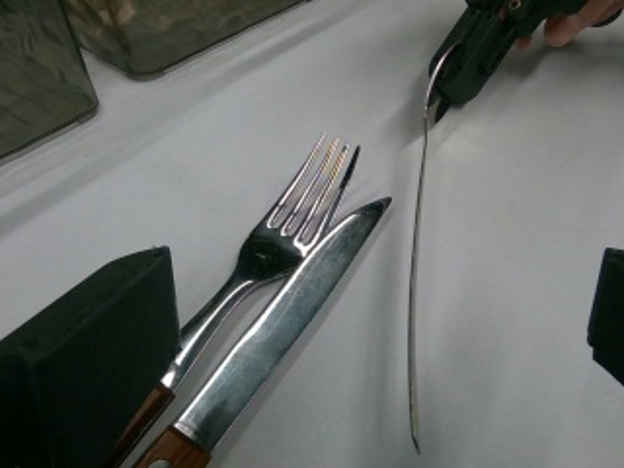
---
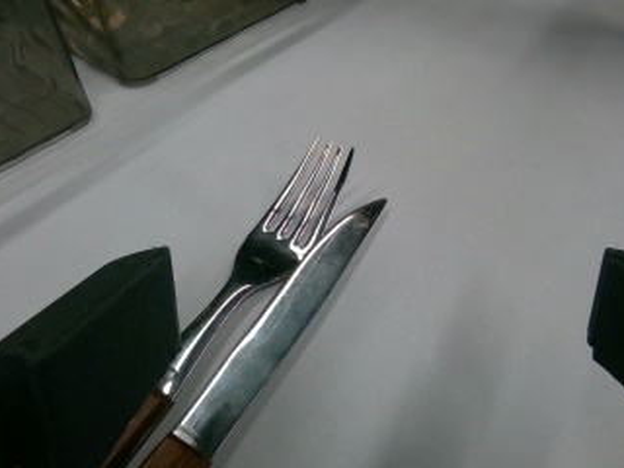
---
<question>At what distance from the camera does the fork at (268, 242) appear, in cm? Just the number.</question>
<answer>15.5</answer>
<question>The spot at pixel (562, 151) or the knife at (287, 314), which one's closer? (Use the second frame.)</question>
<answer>knife at (287, 314)</answer>
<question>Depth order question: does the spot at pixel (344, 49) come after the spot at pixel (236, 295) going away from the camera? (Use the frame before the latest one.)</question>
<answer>Yes</answer>
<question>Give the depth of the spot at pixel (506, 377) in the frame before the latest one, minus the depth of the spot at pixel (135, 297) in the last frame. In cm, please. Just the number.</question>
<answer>5.6</answer>
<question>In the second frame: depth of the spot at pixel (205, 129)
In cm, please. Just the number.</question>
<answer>19.6</answer>
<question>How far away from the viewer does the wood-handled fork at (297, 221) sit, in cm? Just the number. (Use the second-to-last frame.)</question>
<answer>16.3</answer>
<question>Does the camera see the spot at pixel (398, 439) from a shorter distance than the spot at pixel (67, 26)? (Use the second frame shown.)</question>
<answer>Yes</answer>
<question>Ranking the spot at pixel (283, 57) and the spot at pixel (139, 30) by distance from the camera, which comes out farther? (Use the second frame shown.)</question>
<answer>spot at pixel (283, 57)</answer>
